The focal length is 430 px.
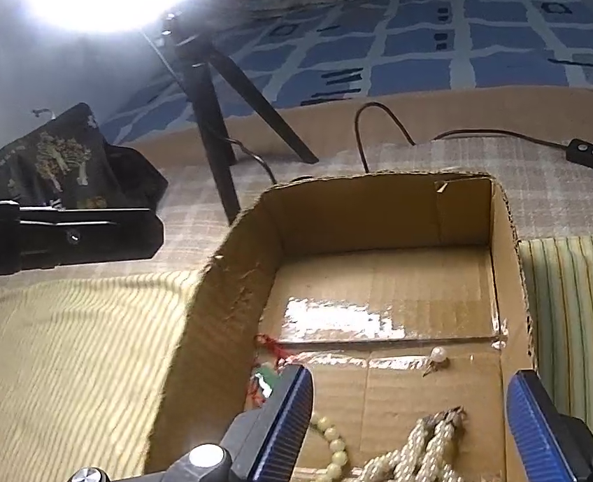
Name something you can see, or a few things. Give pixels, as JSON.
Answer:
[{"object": "cardboard box", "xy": [510, 265]}]

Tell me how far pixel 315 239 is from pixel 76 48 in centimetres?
79.9

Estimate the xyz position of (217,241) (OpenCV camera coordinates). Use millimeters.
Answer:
(-73, 0, 391)

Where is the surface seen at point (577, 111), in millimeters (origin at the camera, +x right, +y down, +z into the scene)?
(280, -140, 361)

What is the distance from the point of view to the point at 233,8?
40.26 inches

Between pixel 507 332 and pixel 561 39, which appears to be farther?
pixel 561 39

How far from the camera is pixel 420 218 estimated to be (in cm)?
27.7

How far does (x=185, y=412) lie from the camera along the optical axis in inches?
8.47

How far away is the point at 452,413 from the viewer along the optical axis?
0.656 feet

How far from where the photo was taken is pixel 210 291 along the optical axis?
0.852 ft

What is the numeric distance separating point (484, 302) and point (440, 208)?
0.221 feet

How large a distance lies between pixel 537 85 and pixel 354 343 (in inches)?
14.77

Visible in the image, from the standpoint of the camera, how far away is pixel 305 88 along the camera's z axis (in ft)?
2.001

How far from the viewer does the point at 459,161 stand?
0.353 meters

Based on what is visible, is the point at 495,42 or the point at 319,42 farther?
the point at 319,42

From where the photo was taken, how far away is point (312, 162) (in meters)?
0.431

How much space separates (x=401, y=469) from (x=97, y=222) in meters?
0.168

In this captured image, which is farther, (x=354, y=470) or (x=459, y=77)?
(x=459, y=77)
